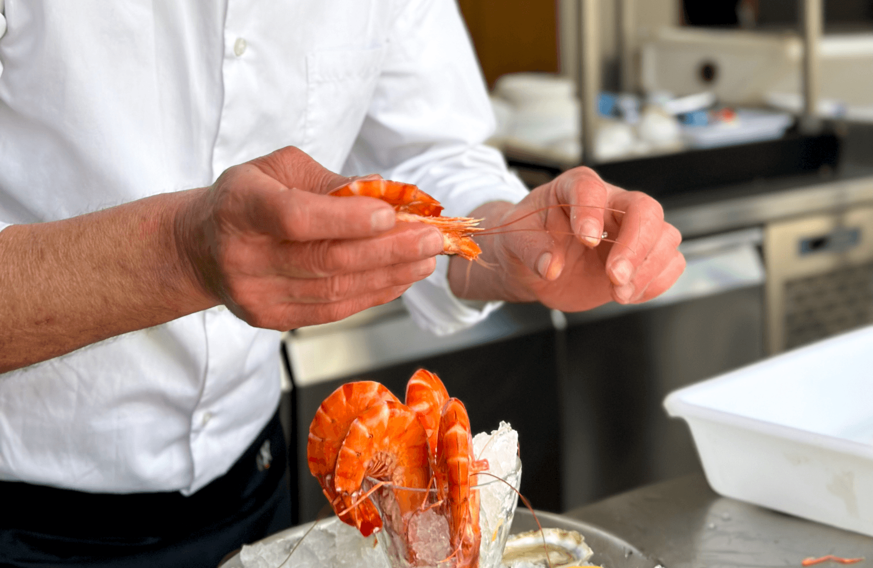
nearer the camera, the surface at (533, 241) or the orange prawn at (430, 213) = orange prawn at (430, 213)
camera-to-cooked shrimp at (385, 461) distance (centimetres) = 81.4
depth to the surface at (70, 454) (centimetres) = 102.5
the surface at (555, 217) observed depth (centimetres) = 99.4
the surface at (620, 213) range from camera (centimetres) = 96.9
